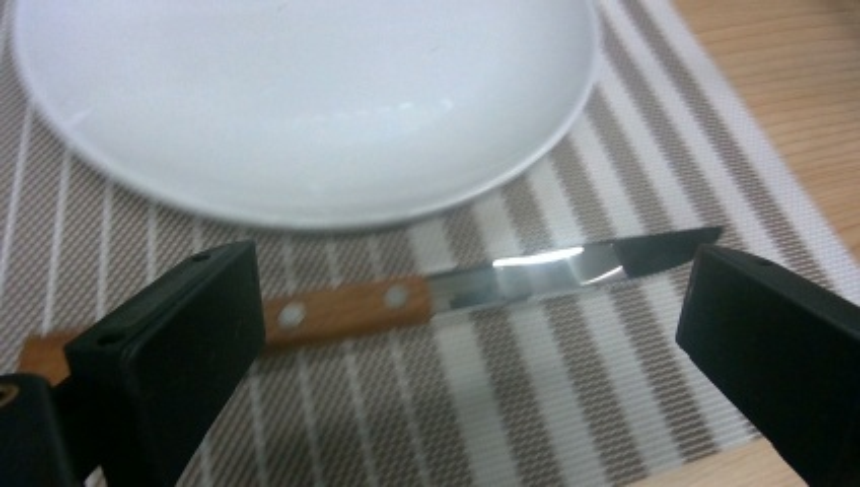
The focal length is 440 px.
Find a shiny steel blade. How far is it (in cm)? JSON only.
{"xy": [477, 291], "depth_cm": 13.0}
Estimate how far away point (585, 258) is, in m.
0.14
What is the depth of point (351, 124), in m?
0.15
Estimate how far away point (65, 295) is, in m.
0.12
